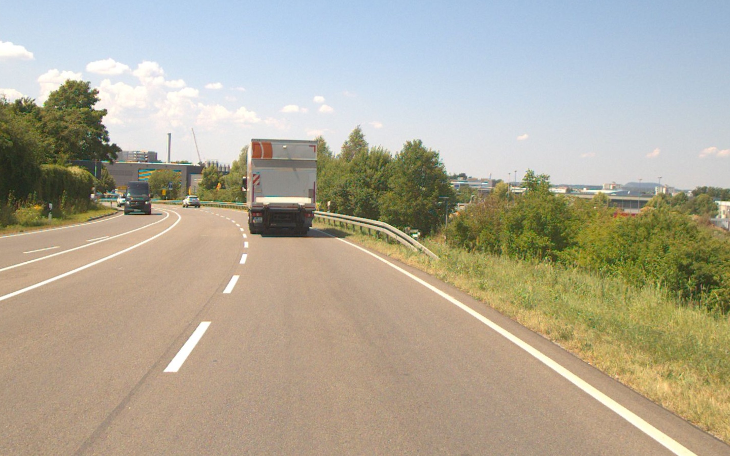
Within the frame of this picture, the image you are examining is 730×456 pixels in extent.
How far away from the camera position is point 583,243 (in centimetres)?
3781

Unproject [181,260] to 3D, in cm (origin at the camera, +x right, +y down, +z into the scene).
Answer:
(-448, 77, 1989)

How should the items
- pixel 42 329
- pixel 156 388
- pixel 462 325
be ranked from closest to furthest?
pixel 156 388, pixel 42 329, pixel 462 325

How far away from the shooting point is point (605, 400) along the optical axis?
261 inches

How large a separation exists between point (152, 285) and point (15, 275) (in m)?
3.44

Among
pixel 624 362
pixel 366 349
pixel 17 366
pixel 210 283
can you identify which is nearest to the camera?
pixel 17 366

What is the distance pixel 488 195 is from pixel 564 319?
43.3 m

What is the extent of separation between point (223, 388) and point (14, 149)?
4259 centimetres

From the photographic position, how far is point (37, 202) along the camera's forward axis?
163 ft

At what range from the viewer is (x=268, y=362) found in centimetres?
782

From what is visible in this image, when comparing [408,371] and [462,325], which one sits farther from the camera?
[462,325]

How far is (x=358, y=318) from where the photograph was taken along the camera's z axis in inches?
426

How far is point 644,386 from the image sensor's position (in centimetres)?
701

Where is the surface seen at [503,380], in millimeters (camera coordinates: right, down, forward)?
(1224, 1284, 7329)

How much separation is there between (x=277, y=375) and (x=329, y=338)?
6.24 ft

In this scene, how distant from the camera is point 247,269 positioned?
1828 centimetres

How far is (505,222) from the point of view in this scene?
45.9m

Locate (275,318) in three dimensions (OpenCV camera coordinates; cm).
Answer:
(-116, 113, 1066)

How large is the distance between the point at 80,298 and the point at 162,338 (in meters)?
3.98

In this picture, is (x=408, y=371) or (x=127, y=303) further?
(x=127, y=303)

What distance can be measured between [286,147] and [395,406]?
24967 millimetres

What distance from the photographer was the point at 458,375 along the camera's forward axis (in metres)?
7.43
